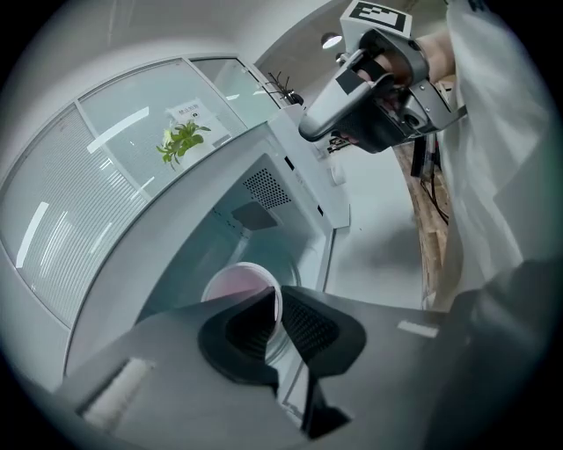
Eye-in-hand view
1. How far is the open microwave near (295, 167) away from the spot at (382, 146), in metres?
roughly 0.125 m
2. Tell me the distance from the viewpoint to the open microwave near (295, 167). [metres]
roughly 0.199 m
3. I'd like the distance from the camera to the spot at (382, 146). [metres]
roughly 0.124 m
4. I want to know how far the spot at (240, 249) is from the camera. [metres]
roughly 0.372 m
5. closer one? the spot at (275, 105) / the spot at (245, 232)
the spot at (245, 232)
